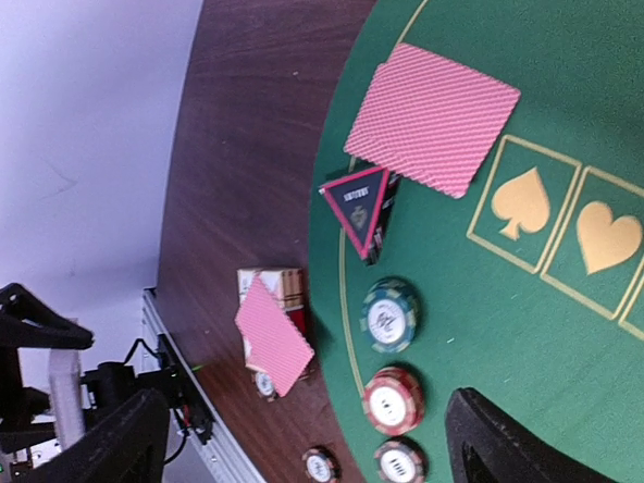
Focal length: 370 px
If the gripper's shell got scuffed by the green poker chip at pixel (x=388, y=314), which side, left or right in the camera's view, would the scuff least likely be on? left
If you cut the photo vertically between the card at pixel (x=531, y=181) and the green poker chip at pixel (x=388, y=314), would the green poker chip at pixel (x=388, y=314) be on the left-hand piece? yes
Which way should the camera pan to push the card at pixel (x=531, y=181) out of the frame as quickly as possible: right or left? left
